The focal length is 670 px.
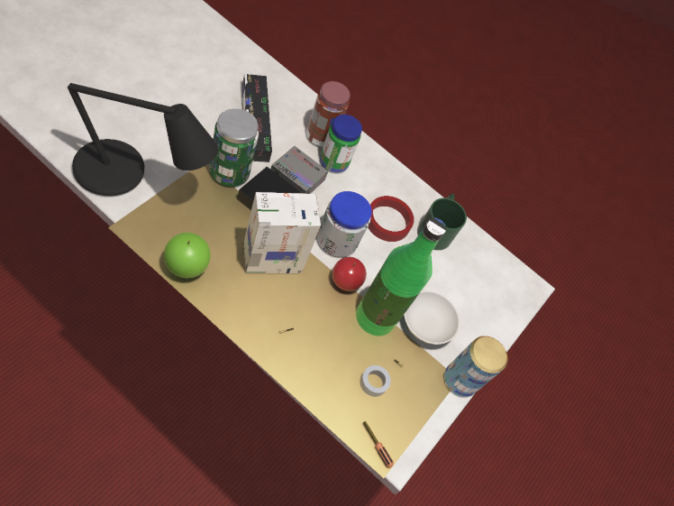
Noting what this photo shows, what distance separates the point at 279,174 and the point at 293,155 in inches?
2.03

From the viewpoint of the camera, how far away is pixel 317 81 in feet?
8.74

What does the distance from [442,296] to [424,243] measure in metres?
0.28

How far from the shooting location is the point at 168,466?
1.77 meters

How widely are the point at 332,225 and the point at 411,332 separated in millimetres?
238

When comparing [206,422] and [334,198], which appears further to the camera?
[206,422]

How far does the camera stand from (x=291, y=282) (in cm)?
121.7

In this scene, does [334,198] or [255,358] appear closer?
[255,358]

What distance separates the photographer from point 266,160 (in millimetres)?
1342

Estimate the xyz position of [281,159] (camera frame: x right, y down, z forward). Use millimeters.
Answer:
(-109, -185, 1322)

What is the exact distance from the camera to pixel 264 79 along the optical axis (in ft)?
4.64

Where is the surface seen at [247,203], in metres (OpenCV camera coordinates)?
(-0.170, -0.094, 1.269)

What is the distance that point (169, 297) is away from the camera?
202.7 centimetres

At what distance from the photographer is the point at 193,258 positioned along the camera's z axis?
111.8 cm

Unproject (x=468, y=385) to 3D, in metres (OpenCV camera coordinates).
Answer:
(0.222, 0.225, 1.137)

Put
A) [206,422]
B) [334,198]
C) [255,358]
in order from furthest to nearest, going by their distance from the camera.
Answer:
[206,422] > [334,198] > [255,358]

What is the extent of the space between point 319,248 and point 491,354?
1.237ft

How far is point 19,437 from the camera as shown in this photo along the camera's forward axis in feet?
5.64

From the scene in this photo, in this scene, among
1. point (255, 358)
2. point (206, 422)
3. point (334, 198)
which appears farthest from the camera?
point (206, 422)

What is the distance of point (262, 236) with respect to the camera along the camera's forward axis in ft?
3.62

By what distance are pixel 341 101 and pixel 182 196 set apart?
1.167ft

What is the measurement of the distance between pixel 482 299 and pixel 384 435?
0.35 m

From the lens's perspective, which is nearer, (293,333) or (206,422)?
(293,333)
